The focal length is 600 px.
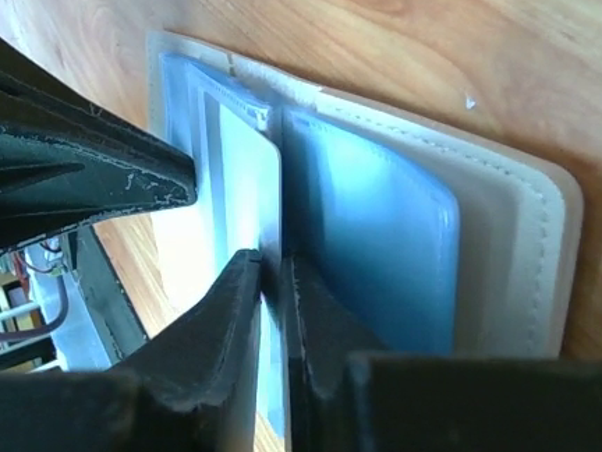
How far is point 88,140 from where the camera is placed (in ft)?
0.536

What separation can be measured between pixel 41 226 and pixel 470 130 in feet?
0.463

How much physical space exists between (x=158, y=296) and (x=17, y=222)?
12.7cm

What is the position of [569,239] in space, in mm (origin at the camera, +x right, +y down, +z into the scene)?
(37, 2, 86)

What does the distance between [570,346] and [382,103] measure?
0.052 meters

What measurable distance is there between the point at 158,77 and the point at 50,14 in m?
0.180

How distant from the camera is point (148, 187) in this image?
17.9 cm

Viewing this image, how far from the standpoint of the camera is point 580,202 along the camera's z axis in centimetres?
8.4

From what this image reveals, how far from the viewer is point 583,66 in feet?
0.256

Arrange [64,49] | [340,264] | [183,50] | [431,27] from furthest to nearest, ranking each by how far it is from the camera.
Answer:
[64,49] > [183,50] > [340,264] > [431,27]

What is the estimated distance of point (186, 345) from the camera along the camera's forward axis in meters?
0.086

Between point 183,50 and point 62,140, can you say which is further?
point 183,50

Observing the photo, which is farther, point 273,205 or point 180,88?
point 180,88

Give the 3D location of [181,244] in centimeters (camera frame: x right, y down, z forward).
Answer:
(-4.9, 0.8, 24.3)

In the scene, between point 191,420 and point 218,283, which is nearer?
point 191,420

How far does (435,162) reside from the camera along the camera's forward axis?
0.338 feet

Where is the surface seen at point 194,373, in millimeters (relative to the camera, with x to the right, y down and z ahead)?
(-13, 18, 75)

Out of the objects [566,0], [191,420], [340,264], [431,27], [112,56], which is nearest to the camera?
[191,420]

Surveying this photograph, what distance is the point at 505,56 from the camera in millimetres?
88

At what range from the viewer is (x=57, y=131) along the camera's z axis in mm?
158

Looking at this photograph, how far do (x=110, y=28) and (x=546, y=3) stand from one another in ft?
0.685

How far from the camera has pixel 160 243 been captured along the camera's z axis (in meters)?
0.270

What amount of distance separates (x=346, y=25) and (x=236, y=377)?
0.073 metres
